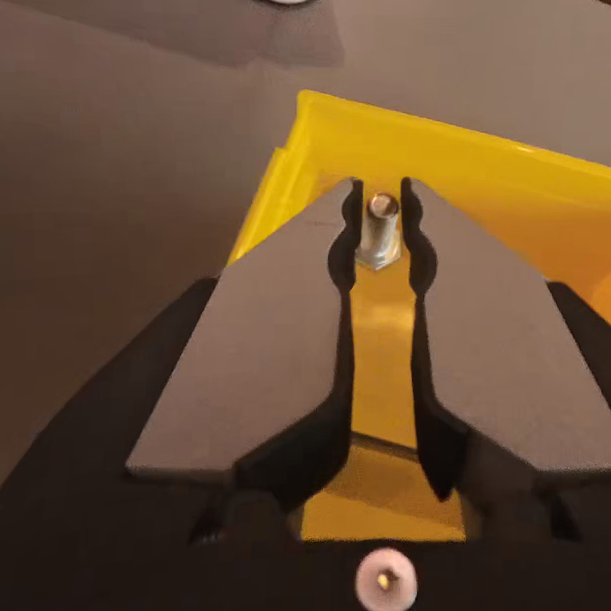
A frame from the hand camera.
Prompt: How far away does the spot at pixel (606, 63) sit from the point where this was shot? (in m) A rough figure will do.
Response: 0.35

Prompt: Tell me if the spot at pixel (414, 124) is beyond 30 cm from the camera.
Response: No

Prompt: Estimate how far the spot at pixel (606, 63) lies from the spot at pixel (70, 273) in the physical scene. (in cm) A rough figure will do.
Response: 42

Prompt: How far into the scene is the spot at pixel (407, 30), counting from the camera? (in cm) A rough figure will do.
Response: 37

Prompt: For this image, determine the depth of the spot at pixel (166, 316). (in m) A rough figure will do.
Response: 0.09

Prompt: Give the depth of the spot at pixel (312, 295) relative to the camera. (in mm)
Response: 94

